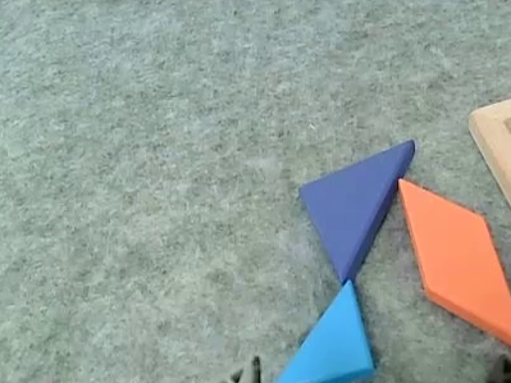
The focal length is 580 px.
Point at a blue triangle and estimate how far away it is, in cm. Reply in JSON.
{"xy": [328, 352], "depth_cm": 18.0}
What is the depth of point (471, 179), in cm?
21.4
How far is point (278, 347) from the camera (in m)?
0.195
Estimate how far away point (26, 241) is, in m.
0.239
